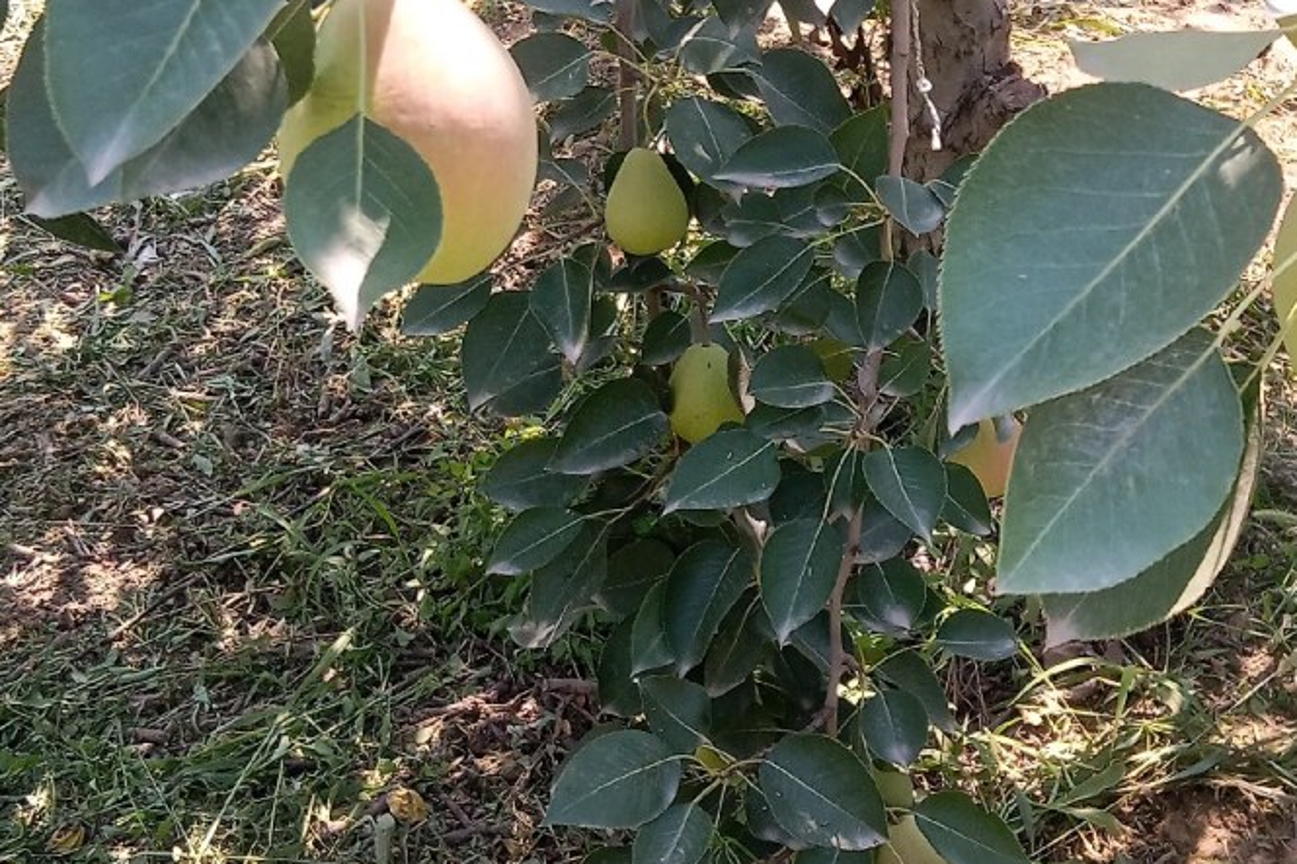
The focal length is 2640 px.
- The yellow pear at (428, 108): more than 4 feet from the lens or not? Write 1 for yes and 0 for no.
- 0
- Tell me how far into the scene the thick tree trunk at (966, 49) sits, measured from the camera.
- approx. 6.5 feet
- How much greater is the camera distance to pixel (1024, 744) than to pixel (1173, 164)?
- approx. 4.0 feet
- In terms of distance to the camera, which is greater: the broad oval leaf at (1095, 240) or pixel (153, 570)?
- pixel (153, 570)
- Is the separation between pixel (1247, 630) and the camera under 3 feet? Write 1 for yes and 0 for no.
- 0
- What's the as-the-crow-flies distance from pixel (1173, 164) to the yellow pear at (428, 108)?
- approx. 0.8 feet
